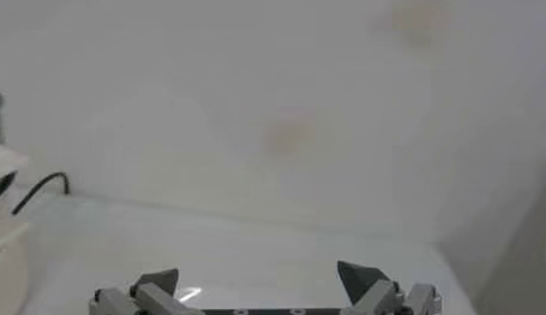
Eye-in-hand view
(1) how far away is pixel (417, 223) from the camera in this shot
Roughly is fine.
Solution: 62 centimeters
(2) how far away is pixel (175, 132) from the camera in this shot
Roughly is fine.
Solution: 59 centimeters
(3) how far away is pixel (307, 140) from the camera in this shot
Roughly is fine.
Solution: 59 centimeters
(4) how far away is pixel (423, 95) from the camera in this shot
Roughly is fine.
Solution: 56 centimeters
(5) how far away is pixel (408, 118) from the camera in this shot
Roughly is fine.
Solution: 57 centimeters
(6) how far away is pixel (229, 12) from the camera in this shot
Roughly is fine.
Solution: 53 centimeters
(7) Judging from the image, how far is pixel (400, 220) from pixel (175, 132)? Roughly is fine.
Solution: 37 centimeters
